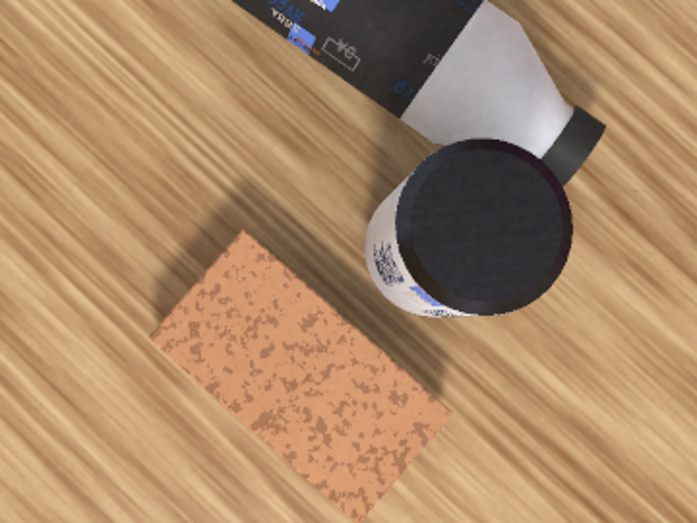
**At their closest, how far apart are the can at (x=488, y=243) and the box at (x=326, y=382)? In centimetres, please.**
1.8

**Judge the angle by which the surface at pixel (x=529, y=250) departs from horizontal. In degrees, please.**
0

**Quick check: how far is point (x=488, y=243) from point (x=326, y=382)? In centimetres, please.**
11.5

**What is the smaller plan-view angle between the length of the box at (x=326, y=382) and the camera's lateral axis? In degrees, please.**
41

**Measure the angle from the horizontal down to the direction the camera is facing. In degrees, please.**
86

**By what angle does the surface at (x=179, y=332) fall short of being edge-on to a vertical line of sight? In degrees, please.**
90

